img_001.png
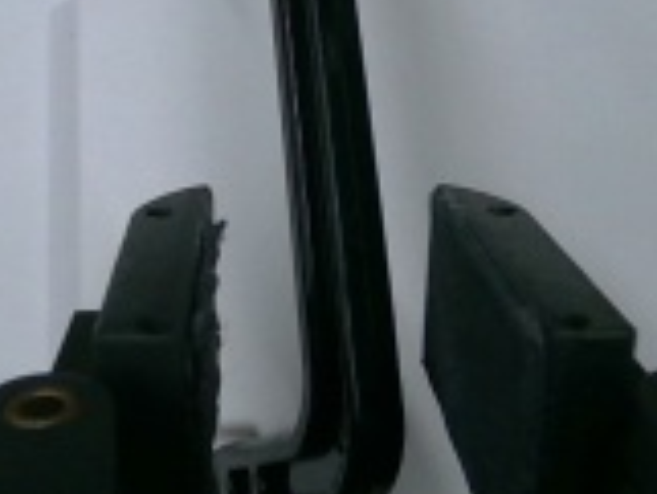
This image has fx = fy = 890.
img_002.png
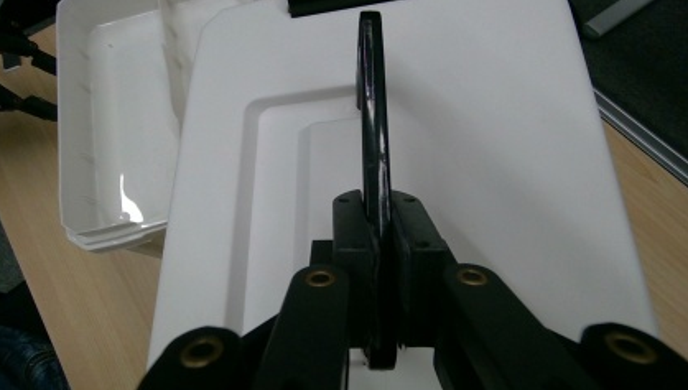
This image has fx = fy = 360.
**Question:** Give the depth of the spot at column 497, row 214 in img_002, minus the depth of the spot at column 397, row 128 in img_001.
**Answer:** -3.8cm.

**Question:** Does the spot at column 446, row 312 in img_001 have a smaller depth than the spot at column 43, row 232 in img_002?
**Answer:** Yes.

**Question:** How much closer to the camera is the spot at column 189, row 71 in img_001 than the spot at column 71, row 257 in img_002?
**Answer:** 20.8cm.

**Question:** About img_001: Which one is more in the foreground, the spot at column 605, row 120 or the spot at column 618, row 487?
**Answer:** The spot at column 618, row 487.

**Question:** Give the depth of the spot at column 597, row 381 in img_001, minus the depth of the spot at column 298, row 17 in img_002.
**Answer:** -10.3cm.

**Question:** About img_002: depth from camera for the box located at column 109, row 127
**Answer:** ~40.2cm.

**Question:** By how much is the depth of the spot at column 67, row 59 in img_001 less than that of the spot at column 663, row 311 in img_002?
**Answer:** 15.0cm.

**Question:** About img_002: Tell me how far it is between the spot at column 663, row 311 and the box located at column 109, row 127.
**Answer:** ~59.3cm.

